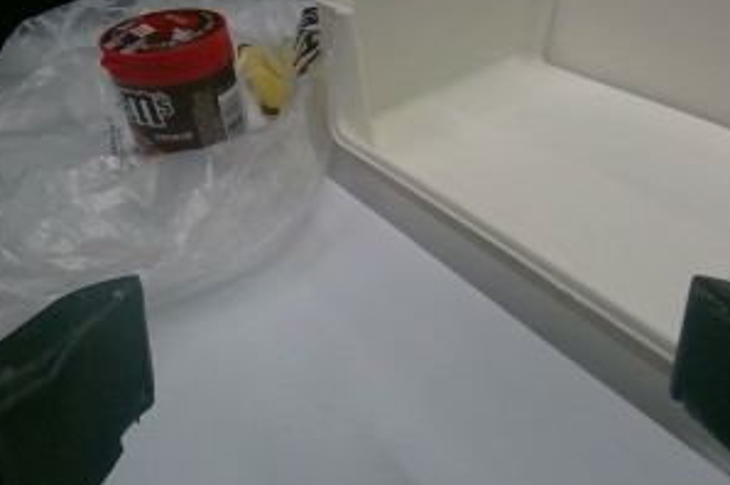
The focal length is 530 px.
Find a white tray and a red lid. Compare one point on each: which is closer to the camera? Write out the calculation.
White tray: pixel (625, 113), depth ≈ 32.5 cm
Red lid: pixel (167, 47), depth ≈ 24.9 cm
Comparison: 24.9 < 32.5
Answer: red lid
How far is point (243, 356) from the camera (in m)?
0.21
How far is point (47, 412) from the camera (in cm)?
6.1
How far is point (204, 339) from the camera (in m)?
0.21
